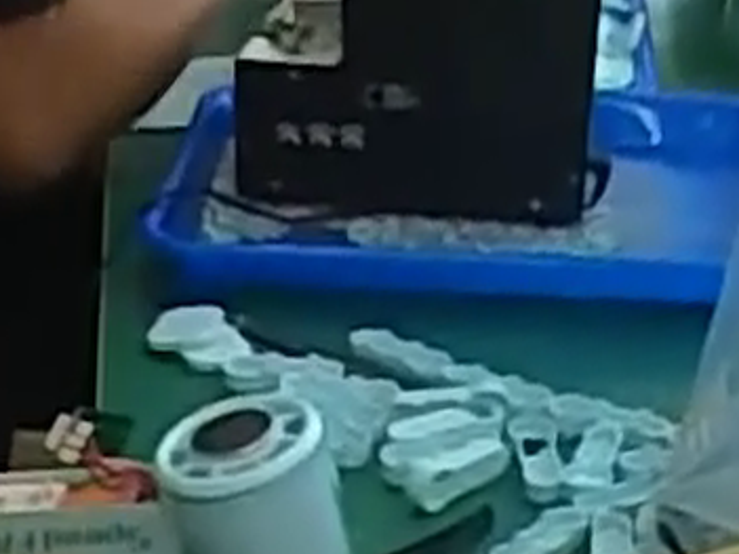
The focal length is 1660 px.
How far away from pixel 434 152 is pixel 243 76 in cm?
10.4

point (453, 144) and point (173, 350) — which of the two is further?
point (453, 144)

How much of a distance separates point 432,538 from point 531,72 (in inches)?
11.42

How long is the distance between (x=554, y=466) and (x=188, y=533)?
0.159 meters

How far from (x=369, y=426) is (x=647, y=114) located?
33.3 centimetres

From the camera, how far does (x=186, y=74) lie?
0.948 meters

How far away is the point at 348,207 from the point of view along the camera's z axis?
848 millimetres

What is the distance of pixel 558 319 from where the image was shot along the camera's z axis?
773mm

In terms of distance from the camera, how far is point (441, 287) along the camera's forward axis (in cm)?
76.5

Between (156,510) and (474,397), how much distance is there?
16.8 centimetres

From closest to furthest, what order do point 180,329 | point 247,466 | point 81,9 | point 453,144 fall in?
point 247,466 < point 180,329 < point 453,144 < point 81,9

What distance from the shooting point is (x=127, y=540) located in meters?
0.568

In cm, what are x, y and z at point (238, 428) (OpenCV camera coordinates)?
(-4.3, 5.0, 54.8)

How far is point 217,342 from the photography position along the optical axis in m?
0.732

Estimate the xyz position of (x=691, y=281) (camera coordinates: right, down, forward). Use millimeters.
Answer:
(145, 2, 748)

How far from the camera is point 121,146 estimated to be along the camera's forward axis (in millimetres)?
1004

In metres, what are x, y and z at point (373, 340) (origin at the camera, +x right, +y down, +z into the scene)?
(0.002, 0.028, 0.725)

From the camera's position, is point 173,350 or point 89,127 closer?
point 173,350

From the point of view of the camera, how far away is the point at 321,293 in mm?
787

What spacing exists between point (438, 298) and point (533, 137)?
0.101 m

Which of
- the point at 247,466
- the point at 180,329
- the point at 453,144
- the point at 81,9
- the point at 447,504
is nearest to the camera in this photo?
the point at 247,466

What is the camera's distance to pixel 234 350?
0.723 metres

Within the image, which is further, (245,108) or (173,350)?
(245,108)
